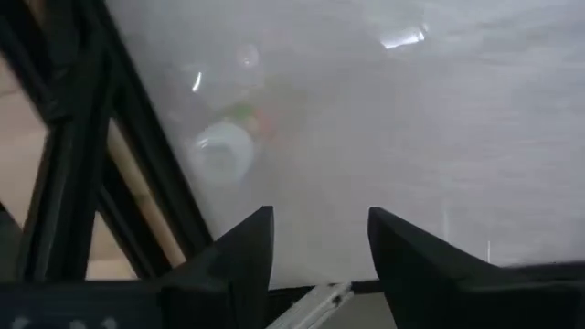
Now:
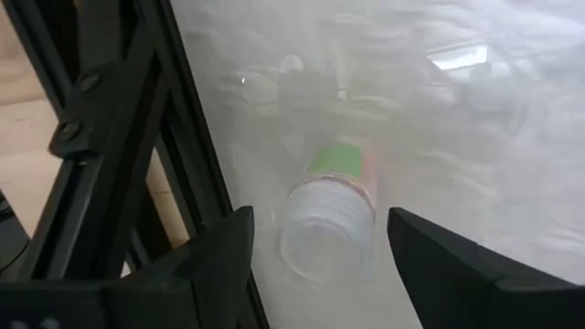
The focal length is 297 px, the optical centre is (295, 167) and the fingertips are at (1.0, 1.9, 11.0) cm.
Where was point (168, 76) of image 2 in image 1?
[117, 68]
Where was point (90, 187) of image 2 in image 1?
[68, 151]
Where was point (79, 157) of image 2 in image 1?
[61, 122]
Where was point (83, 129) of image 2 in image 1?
[62, 105]
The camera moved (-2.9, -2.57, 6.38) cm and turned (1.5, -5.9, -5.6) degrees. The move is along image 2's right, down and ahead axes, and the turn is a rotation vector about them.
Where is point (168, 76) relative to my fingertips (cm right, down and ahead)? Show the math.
In image 1: (117, 68)
Lens distortion: small
Corrected for the turn = (117, 68) rotated by (-1.5, 5.9, 5.6) degrees = (167, 67)
Disparity in y = 67 − 76 = -9 px, too small to triangulate
Estimated depth ≈ 13.4 cm
Right of the camera = (x − centre x) × depth ÷ focal length = (168 − 295) × 13.4 ÷ 297 = -5.7 cm
Down from the camera = (y − centre y) × depth ÷ focal length = (76 − 167) × 13.4 ÷ 297 = -4.1 cm
From the fingertips = (right, down, depth) − fingertips = (-5.7, -4.1, 13.4) − (1.0, 1.9, 11.0) = (-6.7, -6.0, 2.4) cm
Between the fingers? no
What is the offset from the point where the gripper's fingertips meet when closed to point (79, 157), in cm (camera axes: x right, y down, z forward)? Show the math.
In image 1: (61, 122)
Lens distortion: small
Corrected for the turn = (61, 122) rotated by (-1.5, 5.9, 5.6) degrees = (112, 113)
Disparity in y = 113 − 157 = -44 px
Pixels from centre = 113 − 167 = -54 px
Depth = (focal length × move down − pixels from centre × move ahead) ÷ disparity = (297 × (-2.57) − (-54) × 6.38) ÷ (-44) = (-763.29 − (-344.52)) ÷ (-44) = -418.77 ÷ (-44) = 9.5 cm
Right of the camera = (x − centre x) × depth ÷ focal length = (79 − 295) × 9.5 ÷ 297 = -6.9 cm
Down from the camera = (y − centre y) × depth ÷ focal length = (157 − 167) × 9.5 ÷ 297 = -0.3 cm
From the fingertips = (right, down, depth) − fingertips = (-6.9, -0.3, 9.5) − (1.0, 1.9, 11.0) = (-7.9, -2.2, -1.5) cm
Between the fingers? no
